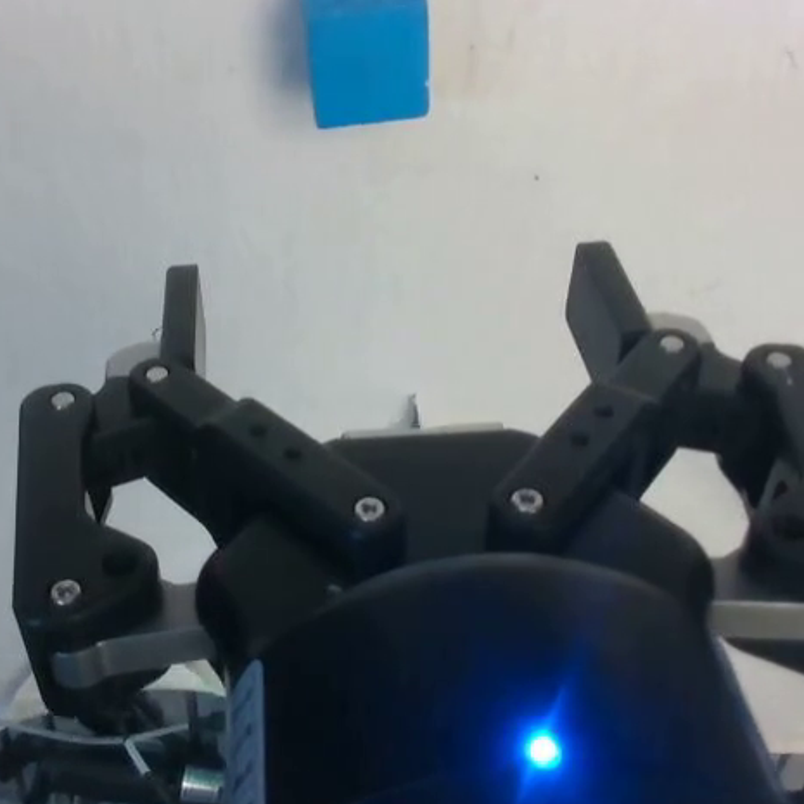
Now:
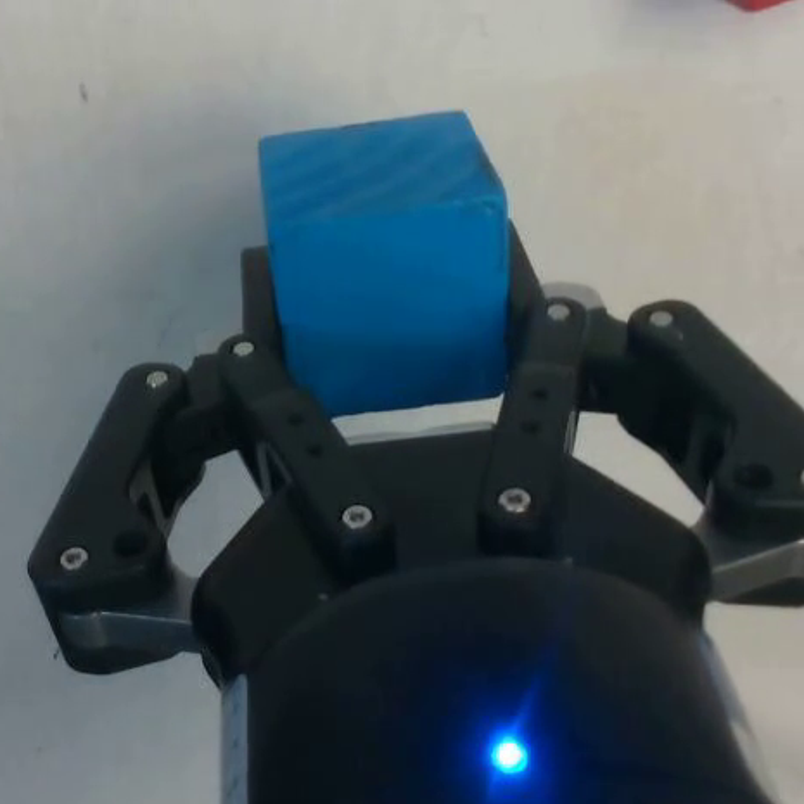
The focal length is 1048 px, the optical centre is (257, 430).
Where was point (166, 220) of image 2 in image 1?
out of view
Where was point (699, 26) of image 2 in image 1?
out of view
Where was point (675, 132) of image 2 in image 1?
out of view
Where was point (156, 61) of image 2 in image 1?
out of view
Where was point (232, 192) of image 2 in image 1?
out of view
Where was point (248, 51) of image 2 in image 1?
out of view
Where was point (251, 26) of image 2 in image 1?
out of view
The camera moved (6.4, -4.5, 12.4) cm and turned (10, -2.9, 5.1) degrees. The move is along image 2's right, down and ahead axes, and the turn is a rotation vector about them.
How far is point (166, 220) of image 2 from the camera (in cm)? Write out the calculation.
Same point in image 1: out of view, so can't triangulate
Estimated depth ≈ 35.9 cm
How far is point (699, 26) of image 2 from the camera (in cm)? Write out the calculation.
Same point in image 1: out of view, so can't triangulate
Estimated depth ≈ 32.6 cm
